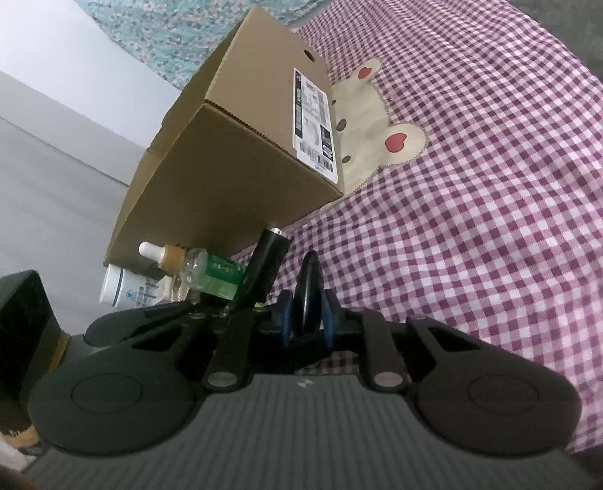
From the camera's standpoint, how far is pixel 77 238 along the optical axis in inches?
39.33

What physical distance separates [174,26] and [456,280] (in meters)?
1.566

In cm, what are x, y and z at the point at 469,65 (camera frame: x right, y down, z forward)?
(11.7, -11.9, 15.4)

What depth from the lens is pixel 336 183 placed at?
194 mm

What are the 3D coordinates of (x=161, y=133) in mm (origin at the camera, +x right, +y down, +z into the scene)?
(-241, -163, 410)

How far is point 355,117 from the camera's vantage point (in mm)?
222

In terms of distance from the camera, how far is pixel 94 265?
1.050 meters

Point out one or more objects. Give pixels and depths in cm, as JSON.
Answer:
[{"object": "white tube", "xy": [128, 292], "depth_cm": 28.2}, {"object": "purple checked cloth", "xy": [470, 212], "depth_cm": 12.5}, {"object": "dropper bottle", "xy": [204, 271], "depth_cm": 20.1}]

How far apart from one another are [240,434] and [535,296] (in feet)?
0.388

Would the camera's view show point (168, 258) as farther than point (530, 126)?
Yes

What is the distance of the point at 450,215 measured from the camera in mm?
133

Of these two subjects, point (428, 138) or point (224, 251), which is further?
point (224, 251)

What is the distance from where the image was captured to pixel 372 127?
7.98 inches

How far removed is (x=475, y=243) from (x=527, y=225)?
2.8cm

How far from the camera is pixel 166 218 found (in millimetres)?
229

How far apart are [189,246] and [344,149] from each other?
180 millimetres

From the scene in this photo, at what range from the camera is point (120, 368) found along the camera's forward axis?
51mm

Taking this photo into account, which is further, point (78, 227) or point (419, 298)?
point (78, 227)
